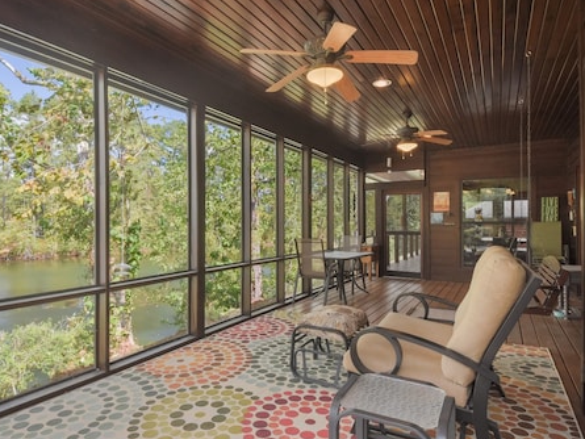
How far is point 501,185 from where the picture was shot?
786 centimetres

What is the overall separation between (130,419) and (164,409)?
0.72 ft

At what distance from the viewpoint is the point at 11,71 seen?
2561 millimetres

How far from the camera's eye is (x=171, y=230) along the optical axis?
12.7 ft

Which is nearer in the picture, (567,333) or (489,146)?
(567,333)

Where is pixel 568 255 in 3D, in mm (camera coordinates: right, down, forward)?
(4982, 665, 6985)

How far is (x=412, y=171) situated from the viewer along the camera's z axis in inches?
334

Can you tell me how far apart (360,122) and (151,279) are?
14.0 feet

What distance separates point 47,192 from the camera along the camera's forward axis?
9.12ft

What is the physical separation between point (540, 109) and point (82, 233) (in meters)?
6.17

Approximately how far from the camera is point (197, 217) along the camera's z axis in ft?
13.1

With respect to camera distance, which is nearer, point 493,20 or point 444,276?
point 493,20

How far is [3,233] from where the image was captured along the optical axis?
253 centimetres

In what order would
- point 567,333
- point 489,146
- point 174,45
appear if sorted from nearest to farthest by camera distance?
point 174,45
point 567,333
point 489,146

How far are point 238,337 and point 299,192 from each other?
2881mm

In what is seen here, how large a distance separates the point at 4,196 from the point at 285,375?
2495 millimetres

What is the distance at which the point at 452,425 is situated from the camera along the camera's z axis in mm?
1472

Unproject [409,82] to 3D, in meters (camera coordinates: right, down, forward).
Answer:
(1.35, -1.59, 4.41)

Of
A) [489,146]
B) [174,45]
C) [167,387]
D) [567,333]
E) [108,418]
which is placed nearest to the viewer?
[108,418]

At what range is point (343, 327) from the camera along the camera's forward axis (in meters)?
2.93

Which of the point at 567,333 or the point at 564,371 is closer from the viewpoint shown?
the point at 564,371

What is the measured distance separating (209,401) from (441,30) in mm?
3483

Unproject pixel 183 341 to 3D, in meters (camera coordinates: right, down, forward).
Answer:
(-1.13, 1.26, 3.74)
